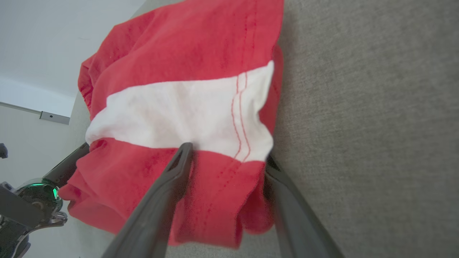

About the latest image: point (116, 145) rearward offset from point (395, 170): 7 cm
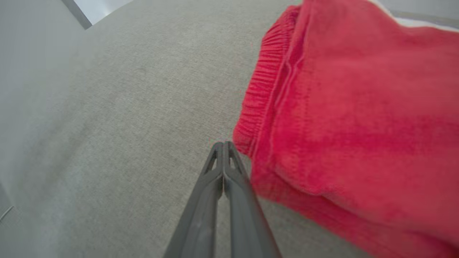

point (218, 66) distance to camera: 19 cm
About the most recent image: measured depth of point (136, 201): 14 cm
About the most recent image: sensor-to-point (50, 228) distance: 15 cm
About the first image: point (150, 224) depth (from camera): 6 cm
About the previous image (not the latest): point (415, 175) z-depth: 6 cm
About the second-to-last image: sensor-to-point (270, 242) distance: 9 cm
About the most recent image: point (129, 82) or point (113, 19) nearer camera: Point (129, 82)
